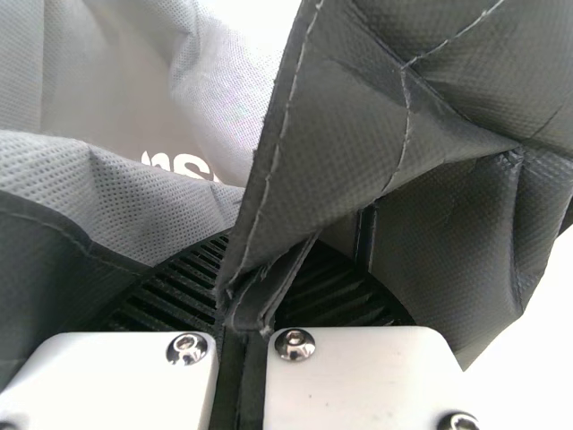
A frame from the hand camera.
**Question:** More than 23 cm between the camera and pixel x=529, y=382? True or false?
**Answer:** true

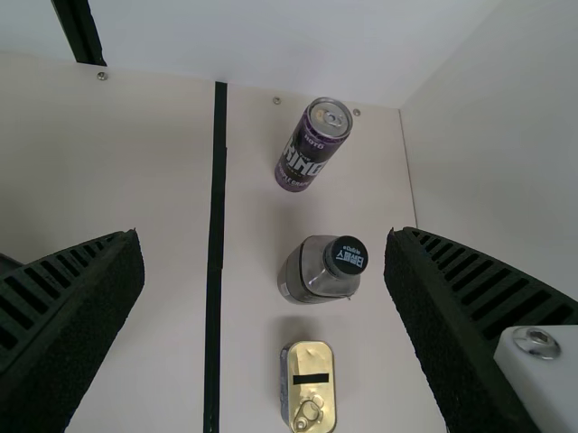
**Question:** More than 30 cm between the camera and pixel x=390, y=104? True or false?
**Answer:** true

